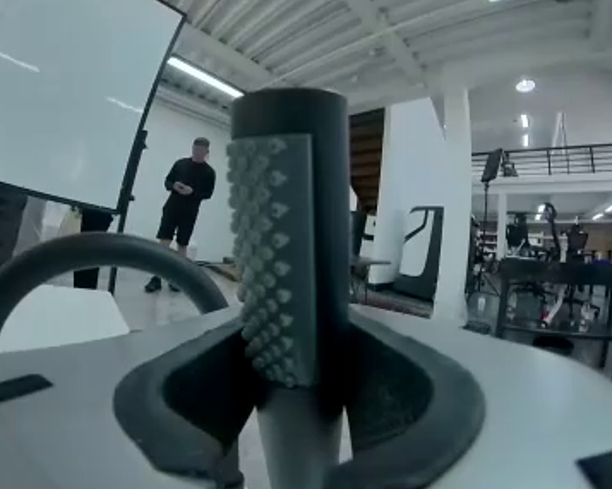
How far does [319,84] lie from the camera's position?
3181 millimetres

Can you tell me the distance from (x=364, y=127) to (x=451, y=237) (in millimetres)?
2350

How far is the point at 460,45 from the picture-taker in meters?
1.913

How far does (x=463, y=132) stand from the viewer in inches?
88.54

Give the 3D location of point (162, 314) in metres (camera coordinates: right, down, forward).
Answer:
(-1.242, 0.663, 2.161)

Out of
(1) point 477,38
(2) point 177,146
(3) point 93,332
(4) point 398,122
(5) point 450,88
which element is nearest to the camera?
(3) point 93,332

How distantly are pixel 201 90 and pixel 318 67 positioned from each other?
2.086 m

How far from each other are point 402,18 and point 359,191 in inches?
135.92

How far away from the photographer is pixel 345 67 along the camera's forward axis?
105.64 inches

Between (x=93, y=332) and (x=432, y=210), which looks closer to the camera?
(x=93, y=332)

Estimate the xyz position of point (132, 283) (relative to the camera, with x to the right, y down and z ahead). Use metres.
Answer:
(-1.933, 0.530, 2.688)

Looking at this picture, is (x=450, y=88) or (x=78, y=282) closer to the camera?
(x=78, y=282)

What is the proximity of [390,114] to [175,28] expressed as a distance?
2897mm

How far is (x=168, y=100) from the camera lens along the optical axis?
11.231 feet

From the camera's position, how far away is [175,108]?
142.57 inches

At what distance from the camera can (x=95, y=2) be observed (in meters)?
0.522

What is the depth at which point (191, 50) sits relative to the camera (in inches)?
99.47

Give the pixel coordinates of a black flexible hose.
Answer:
[84, 249]
